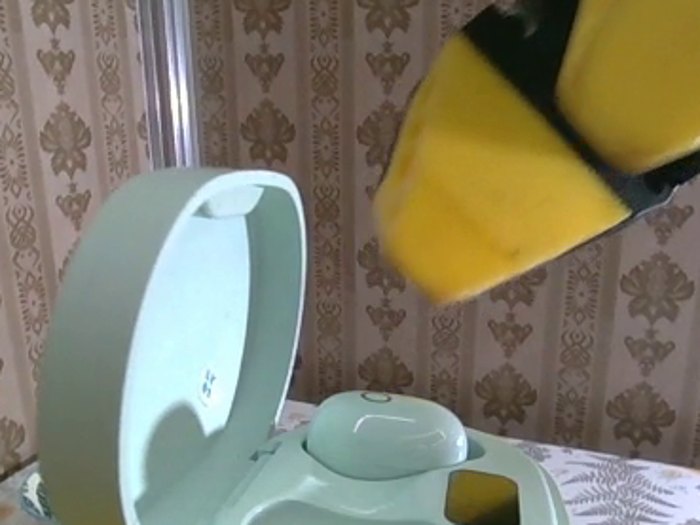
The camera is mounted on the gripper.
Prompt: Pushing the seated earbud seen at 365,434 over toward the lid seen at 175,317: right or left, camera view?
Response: left

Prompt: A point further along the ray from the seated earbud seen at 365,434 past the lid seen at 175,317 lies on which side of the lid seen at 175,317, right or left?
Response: left

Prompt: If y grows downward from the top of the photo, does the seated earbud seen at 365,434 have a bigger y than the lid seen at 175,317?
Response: yes

